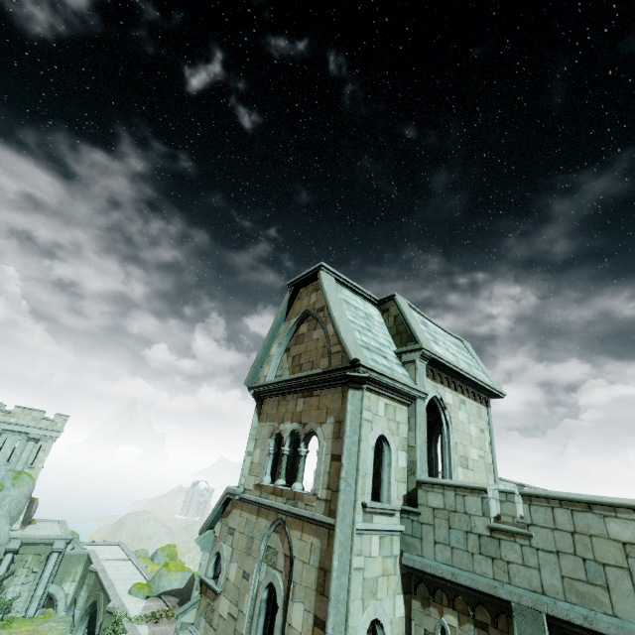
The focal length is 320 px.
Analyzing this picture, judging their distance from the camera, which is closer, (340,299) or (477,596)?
(477,596)

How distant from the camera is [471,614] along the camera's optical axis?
24.4 feet

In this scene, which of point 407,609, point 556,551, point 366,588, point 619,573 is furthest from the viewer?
point 407,609

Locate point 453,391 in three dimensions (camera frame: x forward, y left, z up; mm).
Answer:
(13500, -5801, -3143)

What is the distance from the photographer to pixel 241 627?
31.0 feet

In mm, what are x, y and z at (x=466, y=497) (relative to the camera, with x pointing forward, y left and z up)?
(8312, -3909, -4715)

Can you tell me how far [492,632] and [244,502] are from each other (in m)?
8.11

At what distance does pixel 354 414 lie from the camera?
366 inches

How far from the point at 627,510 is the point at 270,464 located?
9639 mm

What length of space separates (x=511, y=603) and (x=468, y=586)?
0.93m

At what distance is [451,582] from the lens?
786 centimetres

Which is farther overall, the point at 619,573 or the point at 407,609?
the point at 407,609

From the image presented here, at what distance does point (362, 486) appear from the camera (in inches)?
348

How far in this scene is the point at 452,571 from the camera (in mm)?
7902

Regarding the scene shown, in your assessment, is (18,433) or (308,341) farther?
(18,433)

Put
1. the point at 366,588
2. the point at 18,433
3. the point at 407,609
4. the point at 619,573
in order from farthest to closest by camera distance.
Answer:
the point at 18,433 > the point at 407,609 > the point at 366,588 > the point at 619,573

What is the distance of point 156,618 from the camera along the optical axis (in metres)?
21.2

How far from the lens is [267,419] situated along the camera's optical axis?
42.0 feet

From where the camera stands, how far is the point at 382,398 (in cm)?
1038

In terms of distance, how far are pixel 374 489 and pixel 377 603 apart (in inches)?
337

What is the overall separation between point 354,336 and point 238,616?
9.31m

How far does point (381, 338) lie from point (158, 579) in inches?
1141

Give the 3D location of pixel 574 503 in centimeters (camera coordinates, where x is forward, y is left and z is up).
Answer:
(671, -545, -393)
